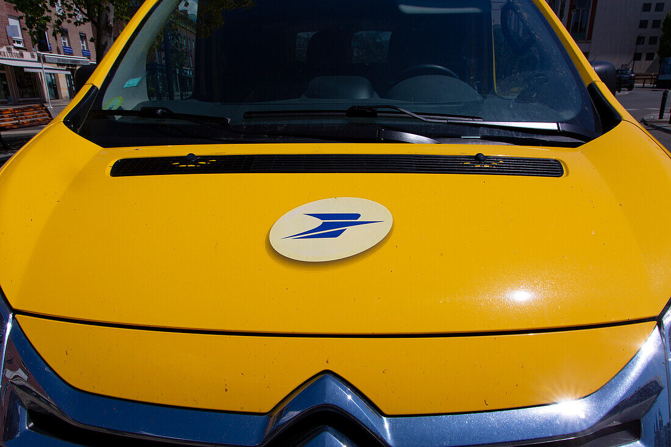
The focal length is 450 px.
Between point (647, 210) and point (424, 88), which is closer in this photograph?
point (647, 210)

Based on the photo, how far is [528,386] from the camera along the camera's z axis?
1008mm

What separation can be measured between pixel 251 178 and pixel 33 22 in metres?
10.7

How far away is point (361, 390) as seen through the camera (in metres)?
1.01

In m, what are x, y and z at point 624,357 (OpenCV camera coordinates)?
(0.67, 0.31, 1.04)

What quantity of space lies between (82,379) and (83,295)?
21cm

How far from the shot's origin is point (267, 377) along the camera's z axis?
103 centimetres

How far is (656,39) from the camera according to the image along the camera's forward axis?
6838 centimetres

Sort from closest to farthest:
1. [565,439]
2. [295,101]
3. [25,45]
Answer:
[565,439] → [295,101] → [25,45]

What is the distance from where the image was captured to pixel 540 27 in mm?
2084

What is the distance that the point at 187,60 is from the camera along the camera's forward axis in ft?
7.88

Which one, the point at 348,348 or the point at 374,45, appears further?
the point at 374,45

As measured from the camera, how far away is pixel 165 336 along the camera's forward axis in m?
1.09

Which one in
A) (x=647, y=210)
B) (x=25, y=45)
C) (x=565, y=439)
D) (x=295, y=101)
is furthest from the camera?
(x=25, y=45)

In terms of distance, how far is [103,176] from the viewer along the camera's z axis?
4.85ft

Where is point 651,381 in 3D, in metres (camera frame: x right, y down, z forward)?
(0.72, 0.36, 1.04)

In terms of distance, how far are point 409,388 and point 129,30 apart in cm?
201

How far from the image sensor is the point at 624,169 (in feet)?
4.76

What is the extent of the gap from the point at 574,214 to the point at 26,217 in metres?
1.59

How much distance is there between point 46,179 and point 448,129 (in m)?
1.41

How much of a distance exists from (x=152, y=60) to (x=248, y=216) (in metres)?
1.33

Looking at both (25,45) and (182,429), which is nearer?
(182,429)

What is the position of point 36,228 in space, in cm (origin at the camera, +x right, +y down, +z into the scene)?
(-87, 2, 131)
